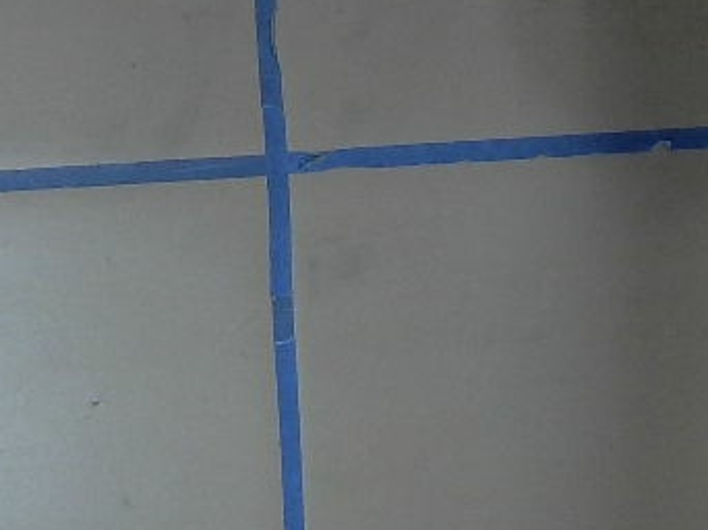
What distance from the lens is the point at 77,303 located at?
0.441 meters

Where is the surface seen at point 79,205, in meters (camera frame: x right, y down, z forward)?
(-0.126, -0.027, 0.435)

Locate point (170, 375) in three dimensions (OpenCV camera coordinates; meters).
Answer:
(-0.087, 0.053, 0.451)

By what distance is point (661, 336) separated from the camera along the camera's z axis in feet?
1.550

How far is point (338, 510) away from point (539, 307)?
0.451 feet

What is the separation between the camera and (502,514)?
0.478 meters

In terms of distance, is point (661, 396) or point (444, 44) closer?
point (444, 44)

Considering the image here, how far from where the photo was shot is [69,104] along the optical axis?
42.8 centimetres

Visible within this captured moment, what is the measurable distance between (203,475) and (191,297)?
89 millimetres

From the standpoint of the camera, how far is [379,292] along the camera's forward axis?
0.455 metres

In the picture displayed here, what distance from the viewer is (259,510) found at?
0.466 meters

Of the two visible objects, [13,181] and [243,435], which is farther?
[243,435]

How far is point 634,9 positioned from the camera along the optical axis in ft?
1.467

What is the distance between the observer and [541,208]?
1.498ft

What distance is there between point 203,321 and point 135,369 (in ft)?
0.132

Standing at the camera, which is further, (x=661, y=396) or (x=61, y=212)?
(x=661, y=396)

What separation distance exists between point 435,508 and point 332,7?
0.242 m

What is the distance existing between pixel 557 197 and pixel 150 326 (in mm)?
198

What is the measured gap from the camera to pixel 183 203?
43.9cm

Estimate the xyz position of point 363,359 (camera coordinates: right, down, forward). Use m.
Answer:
(0.004, 0.045, 0.459)

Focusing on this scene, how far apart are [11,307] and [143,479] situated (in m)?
0.105
